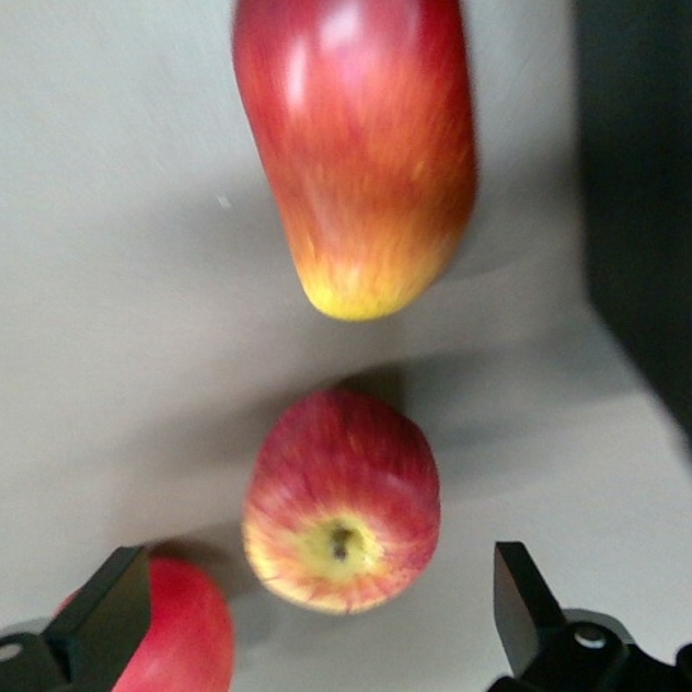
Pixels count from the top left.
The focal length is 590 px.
[request] How far away from the viewer does the long red-and-yellow fruit sit? Measure in centimetres.
[reply] about 13.9 cm
[request] If I want the fingers aimed exactly at the long red-and-yellow fruit, how do I shift them without going forward? Measure in centimetres.
[reply] right 0.9 cm; up 11.2 cm
